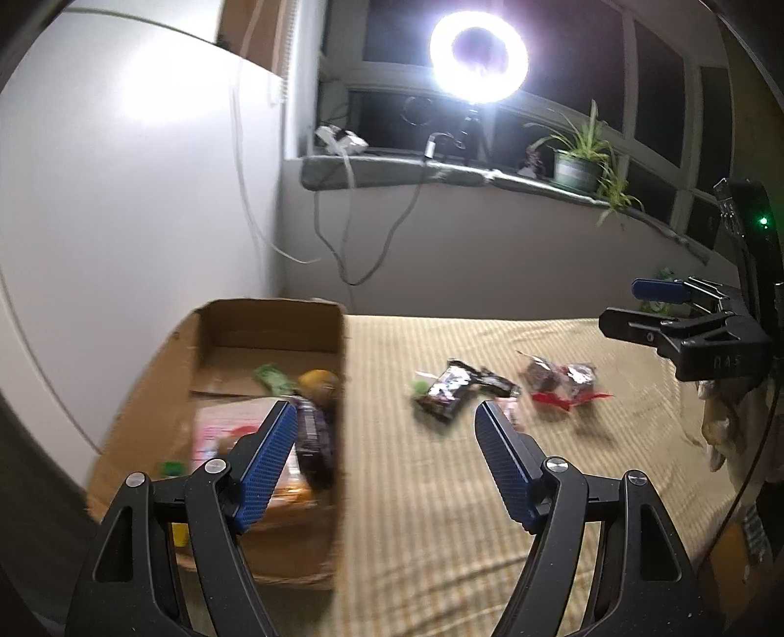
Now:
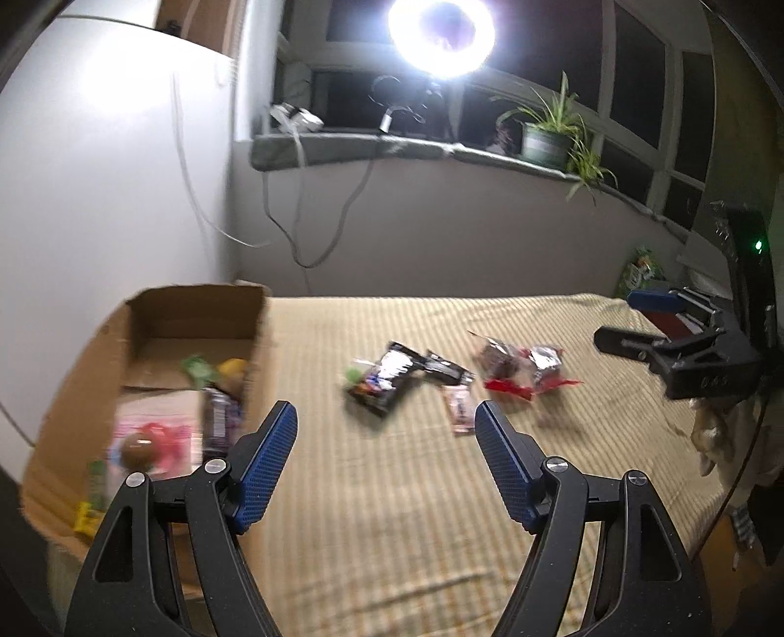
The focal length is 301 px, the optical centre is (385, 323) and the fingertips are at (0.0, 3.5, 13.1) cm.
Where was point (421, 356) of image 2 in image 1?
[477, 371]
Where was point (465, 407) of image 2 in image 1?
[515, 416]
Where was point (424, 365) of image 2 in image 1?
[479, 379]
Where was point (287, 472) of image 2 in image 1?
[364, 471]
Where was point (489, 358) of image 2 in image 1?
[534, 374]
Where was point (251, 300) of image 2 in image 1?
[327, 316]
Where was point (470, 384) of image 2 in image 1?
[518, 396]
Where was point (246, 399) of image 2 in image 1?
[341, 406]
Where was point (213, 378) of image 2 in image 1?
[290, 386]
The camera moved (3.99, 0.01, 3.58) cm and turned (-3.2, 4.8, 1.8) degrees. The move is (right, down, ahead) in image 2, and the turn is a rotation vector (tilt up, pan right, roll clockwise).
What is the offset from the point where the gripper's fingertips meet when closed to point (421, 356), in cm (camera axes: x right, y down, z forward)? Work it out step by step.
In image 1: (477, 371)
Lens distortion: too large to triangulate
Depth ~ 28.2 cm
Right of the camera = (x - centre x) * depth / focal length = (421 - 385) * 28.2 / 301 = 3.4 cm
Down from the camera = (y - centre y) * depth / focal length = (356 - 323) * 28.2 / 301 = 3.1 cm
From the fingertips = (right, down, depth) - fingertips = (3.4, 3.1, 28.2) - (0.0, 3.5, 13.1) = (3.4, -0.4, 15.1) cm
Between the fingers? no
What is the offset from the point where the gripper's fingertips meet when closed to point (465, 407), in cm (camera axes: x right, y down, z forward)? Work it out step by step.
In image 1: (515, 416)
Lens distortion: too large to triangulate
Depth ~ 24.7 cm
Right of the camera ~ 6.9 cm
Down from the camera ~ 7.3 cm
From the fingertips = (right, down, depth) - fingertips = (6.9, 7.3, 24.7) - (0.0, 3.5, 13.1) = (6.9, 3.8, 11.6) cm
Between the fingers? no
